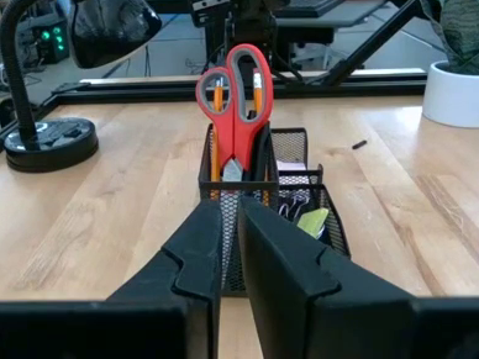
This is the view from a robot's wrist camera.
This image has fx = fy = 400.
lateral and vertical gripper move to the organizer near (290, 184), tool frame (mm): right by 82, then down by 105
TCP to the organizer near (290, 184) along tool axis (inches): 9.1
